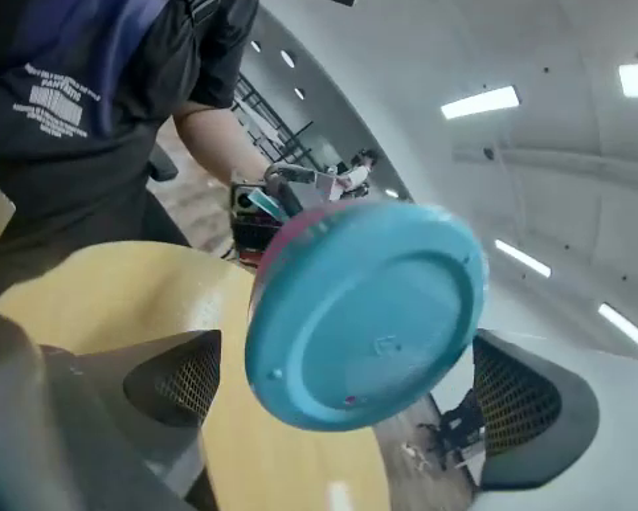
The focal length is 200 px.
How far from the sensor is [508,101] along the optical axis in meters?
1.200

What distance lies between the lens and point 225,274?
0.378 metres

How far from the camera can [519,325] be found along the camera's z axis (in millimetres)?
3278

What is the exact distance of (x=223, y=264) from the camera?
1.264ft
